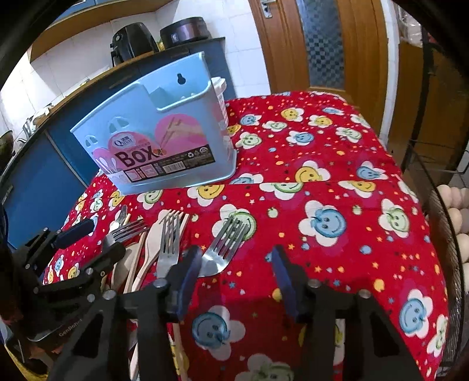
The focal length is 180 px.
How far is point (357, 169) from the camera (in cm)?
16.8
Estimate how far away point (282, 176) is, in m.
0.184
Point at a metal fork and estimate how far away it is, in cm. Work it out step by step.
Location: (219, 254)
Endpoints: (204, 276), (241, 221)
Size in the image = sqrt((241 - 204)**2 + (276 - 221)**2) = 66 px
Physical size ~ 5.5 cm
Distance from the camera = focal length * physical size / size in the image = 180 * 5.5 / 66 = 15.0 cm
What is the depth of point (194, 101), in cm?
13.7
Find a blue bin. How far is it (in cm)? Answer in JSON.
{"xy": [160, 134], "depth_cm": 15.7}
